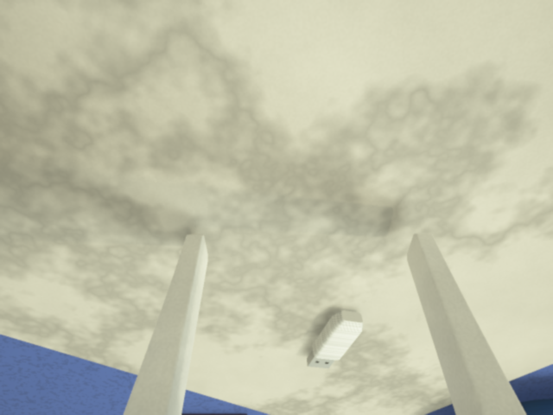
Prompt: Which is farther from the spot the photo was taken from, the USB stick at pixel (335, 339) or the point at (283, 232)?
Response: The USB stick at pixel (335, 339).

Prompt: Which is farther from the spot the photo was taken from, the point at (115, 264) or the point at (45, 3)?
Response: The point at (115, 264).

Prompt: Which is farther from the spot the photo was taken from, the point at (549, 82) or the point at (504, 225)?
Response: The point at (504, 225).

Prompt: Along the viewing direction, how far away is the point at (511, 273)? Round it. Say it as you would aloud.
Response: Sixteen centimetres.

